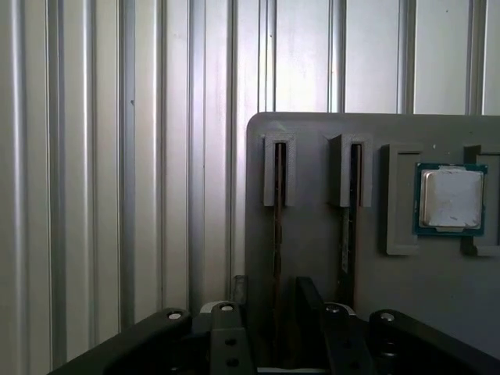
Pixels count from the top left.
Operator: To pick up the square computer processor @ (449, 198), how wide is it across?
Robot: I'd put it at 3.4 cm.
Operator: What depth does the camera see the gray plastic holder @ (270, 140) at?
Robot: The depth is 14.8 cm.
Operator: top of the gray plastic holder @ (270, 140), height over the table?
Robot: It reaches 2.4 cm.
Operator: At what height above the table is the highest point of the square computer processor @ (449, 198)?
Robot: It reaches 1.8 cm.
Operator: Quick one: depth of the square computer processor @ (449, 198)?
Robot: It's about 15.5 cm away.
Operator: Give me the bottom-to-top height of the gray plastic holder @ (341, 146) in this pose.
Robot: It stands 2.5 cm high.
